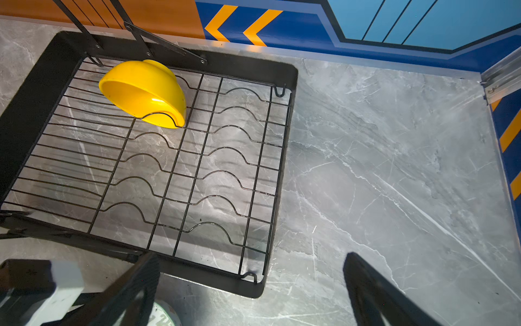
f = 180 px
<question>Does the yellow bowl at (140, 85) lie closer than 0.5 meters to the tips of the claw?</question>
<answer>Yes.</answer>
